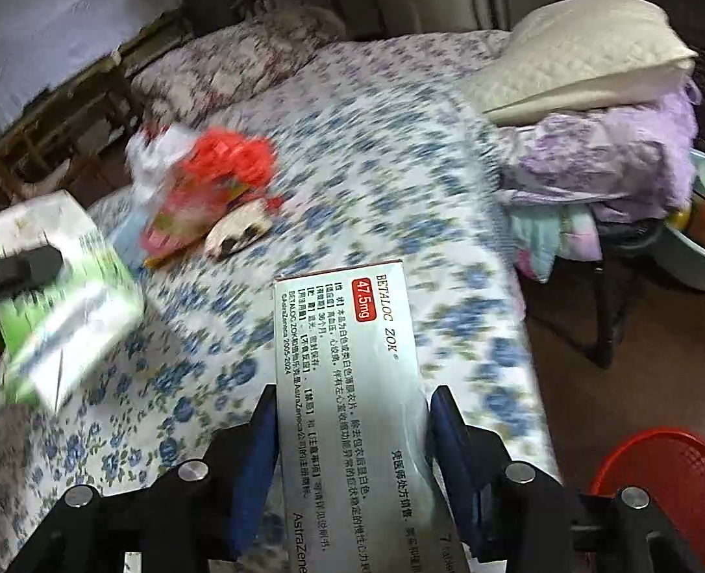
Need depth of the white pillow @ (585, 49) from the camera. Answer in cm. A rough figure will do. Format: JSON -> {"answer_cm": 37}
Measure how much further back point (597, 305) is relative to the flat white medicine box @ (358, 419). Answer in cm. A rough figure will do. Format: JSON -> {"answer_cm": 43}
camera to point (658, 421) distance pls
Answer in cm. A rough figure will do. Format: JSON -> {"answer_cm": 51}
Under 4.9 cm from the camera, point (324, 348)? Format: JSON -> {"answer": false}
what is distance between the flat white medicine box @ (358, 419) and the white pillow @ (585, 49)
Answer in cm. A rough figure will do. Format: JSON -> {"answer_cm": 52}
